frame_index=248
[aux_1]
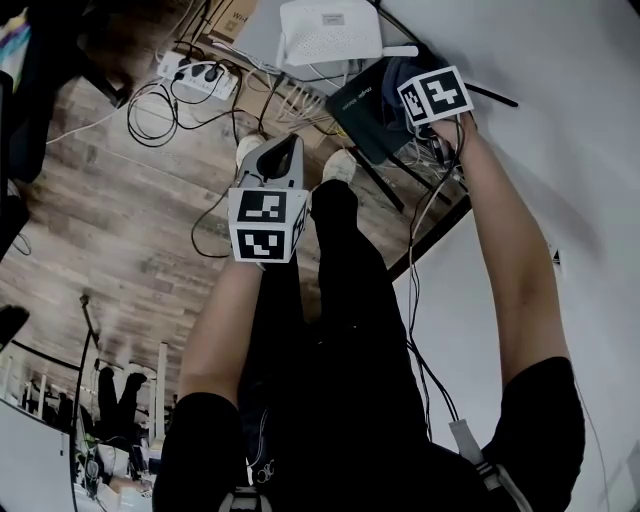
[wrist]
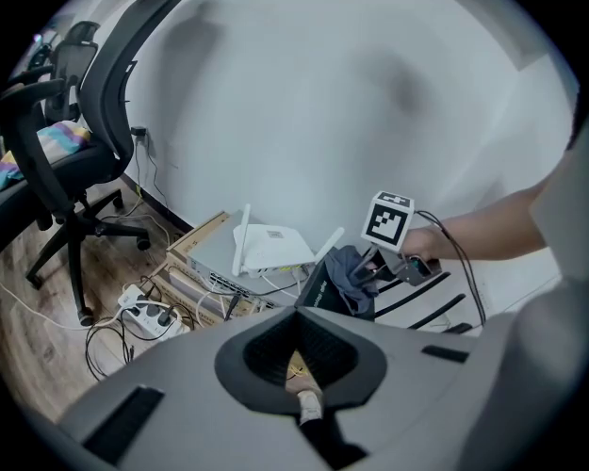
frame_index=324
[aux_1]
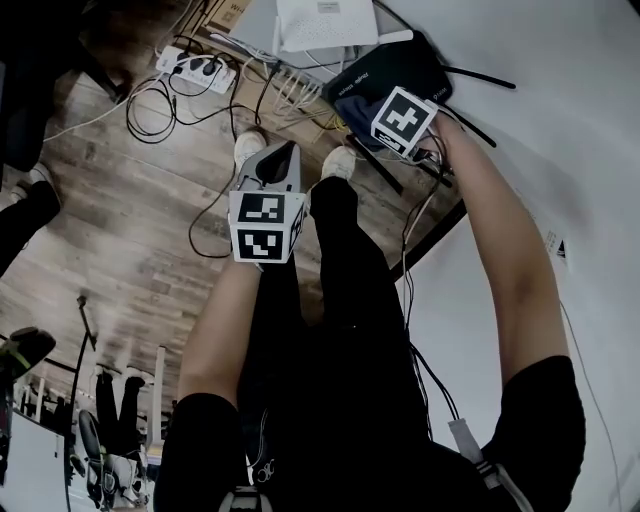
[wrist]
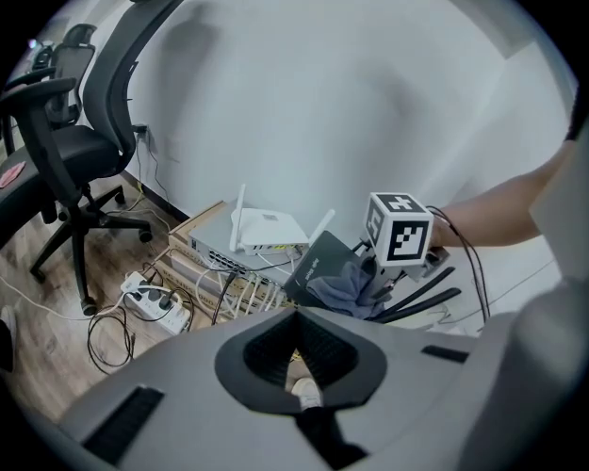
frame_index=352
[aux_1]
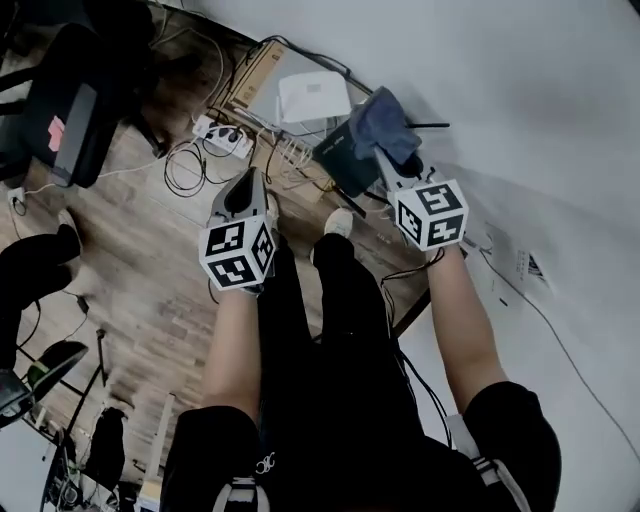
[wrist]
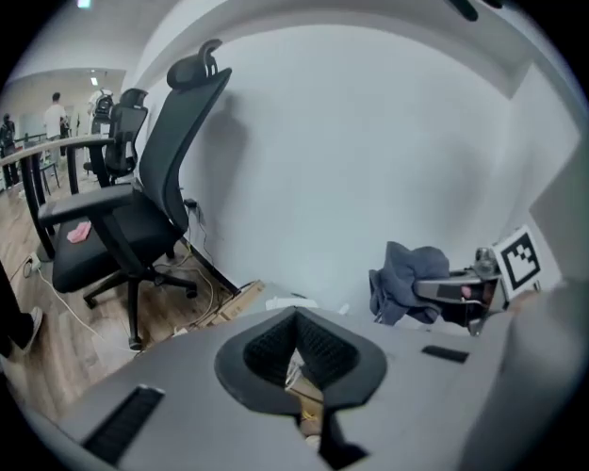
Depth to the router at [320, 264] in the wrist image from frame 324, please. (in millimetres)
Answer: Around 296 mm.
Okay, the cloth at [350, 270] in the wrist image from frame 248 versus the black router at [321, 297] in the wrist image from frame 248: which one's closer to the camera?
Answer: The black router is the nearer one.
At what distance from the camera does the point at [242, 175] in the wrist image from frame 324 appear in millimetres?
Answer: It's 433 mm away.
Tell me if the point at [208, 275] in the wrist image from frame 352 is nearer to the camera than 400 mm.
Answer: Nope.
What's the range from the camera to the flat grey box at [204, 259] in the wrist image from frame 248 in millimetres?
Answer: Estimated at 235 mm.
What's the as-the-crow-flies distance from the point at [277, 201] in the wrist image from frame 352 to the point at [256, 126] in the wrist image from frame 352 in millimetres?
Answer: They're about 291 mm apart.
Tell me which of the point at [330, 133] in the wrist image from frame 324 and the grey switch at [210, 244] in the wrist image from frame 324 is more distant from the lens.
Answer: The point at [330, 133] in the wrist image from frame 324, it's more distant.
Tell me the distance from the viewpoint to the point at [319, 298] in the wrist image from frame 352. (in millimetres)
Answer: Looks like 532 mm.
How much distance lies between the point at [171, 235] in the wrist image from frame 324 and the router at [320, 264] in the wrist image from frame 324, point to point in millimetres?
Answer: About 351 mm apart.
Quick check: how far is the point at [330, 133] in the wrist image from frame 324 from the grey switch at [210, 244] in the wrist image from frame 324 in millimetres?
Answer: ~384 mm
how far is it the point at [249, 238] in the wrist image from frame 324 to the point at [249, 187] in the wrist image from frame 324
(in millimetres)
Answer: Around 258 mm, point to point.
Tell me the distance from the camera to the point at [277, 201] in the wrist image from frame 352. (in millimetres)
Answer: Maybe 491 mm.
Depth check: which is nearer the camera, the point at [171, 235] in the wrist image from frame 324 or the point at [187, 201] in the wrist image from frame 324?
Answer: The nearer one is the point at [171, 235] in the wrist image from frame 324.
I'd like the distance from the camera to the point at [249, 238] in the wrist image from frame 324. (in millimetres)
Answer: It's about 267 mm away.
